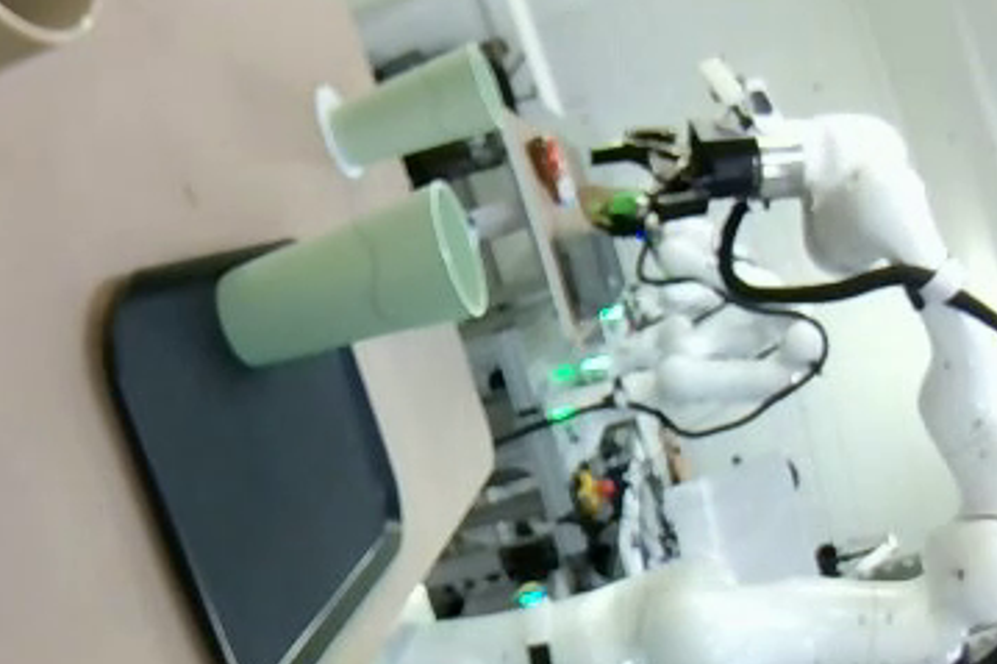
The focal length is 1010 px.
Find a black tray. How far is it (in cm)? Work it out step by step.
Location: (262, 462)
Edges: (188, 261), (332, 640)
Span in pixels = sqrt((332 - 188)**2 + (640 - 261)**2) = 405 px
Physical span ~ 26.3 cm
Distance from the camera = focal length * physical span / span in pixels = 1010 * 26.3 / 405 = 65.6 cm
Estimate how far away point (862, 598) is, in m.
0.970
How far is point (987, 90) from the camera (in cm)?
357.6
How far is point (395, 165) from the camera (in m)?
1.159
